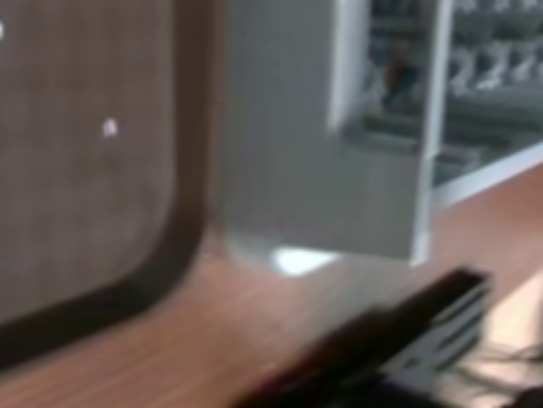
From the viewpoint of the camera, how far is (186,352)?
0.356 metres

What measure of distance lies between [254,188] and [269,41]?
6.4 centimetres

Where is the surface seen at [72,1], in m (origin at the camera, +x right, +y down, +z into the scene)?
(-0.069, -0.070, 0.269)

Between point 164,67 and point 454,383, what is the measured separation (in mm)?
367

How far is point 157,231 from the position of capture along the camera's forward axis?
1.063 feet

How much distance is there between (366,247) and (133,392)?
119mm

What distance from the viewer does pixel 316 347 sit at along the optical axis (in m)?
0.451

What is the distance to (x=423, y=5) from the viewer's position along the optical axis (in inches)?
11.26

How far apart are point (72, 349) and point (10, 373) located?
0.027 metres

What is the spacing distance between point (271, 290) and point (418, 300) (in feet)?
0.604

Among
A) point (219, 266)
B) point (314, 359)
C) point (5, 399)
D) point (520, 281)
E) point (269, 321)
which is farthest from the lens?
point (520, 281)

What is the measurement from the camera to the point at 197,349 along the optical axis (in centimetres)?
36.4

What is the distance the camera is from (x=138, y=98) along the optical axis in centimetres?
30.2

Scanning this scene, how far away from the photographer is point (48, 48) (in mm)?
264

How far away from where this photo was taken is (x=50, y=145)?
0.273m

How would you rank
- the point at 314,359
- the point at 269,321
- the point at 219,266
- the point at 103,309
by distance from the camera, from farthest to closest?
the point at 314,359 → the point at 269,321 → the point at 219,266 → the point at 103,309

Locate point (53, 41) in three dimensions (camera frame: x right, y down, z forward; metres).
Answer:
(-0.075, -0.056, 0.266)

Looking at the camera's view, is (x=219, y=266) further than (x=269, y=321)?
No

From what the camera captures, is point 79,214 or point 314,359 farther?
point 314,359

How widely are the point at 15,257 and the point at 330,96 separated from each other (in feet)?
0.445

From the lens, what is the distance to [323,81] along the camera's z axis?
0.311 metres

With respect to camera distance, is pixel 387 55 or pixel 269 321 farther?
pixel 269 321

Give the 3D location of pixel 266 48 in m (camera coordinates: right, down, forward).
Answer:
(-0.002, -0.064, 0.323)
